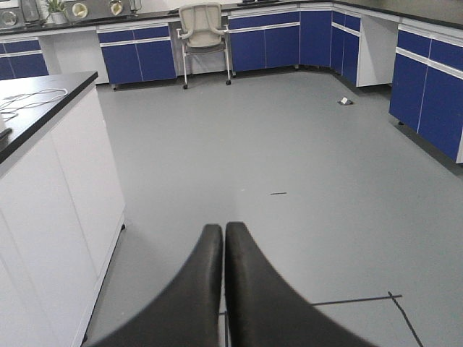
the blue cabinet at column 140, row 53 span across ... 0.79 m.
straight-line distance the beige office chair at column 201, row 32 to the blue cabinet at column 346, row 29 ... 1.49 m.
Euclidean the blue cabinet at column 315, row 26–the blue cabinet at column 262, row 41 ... 0.60 m.
